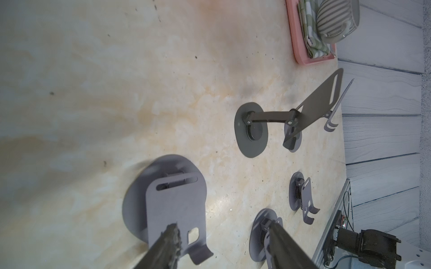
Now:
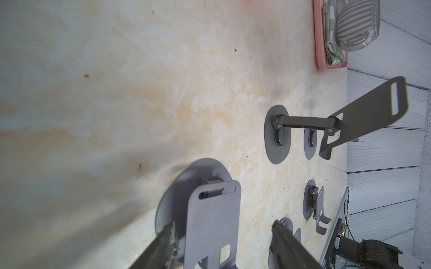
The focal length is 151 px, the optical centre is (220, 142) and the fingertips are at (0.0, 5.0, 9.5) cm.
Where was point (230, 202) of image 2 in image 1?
[191, 191]
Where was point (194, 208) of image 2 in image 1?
[152, 198]
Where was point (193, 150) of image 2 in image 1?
[156, 148]
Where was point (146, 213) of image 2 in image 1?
[113, 201]
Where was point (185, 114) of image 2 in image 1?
[147, 117]
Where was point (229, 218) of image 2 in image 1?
[192, 205]
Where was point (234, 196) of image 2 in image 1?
[196, 186]
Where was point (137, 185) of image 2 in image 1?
[103, 179]
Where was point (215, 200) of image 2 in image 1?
[175, 190]
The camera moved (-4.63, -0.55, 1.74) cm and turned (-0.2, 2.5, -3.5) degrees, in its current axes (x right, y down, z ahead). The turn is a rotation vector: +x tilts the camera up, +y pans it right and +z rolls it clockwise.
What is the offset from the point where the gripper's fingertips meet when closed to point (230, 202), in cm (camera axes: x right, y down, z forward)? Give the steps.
In image 1: (191, 191)
Lens distortion: small
With the camera's turn undone = (191, 191) rotated by (0.2, -2.5, 3.5) degrees = (181, 189)
Parallax in x = 181 − 230 = -49 px
Pixels from centre = 181 − 220 = -39 px
Depth = (focal length × move right − pixels from centre × move ahead) / parallax = (151 × (-4.63) − (-39) × 1.74) / (-49) = (-699.13 − (-67.86)) / (-49) = -631.27 / (-49) = 12.9 cm
Right of the camera ≈ 0.8 cm
Down from the camera ≈ 4.8 cm
From the fingertips = (right, down, depth) − fingertips = (0.8, 4.8, 12.9) − (0.0, 5.0, 9.5) = (0.8, -0.2, 3.4) cm
Between the fingers? no
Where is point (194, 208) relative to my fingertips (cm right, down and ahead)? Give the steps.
In image 1: (152, 198)
Lens distortion: small
With the camera's turn undone = (152, 198) rotated by (0.2, -2.5, 3.5) degrees = (141, 194)
Parallax in x = 141 − 194 = -53 px
Pixels from centre = 141 − 220 = -79 px
Depth = (focal length × move right − pixels from centre × move ahead) / parallax = (151 × (-4.63) − (-79) × 1.74) / (-53) = (-699.13 − (-137.46)) / (-53) = -561.67 / (-53) = 10.6 cm
Right of the camera ≈ -1.9 cm
Down from the camera ≈ 4.3 cm
From the fingertips = (right, down, depth) − fingertips = (-1.9, 4.3, 10.6) − (0.0, 5.0, 9.5) = (-1.9, -0.7, 1.1) cm
Between the fingers? maybe
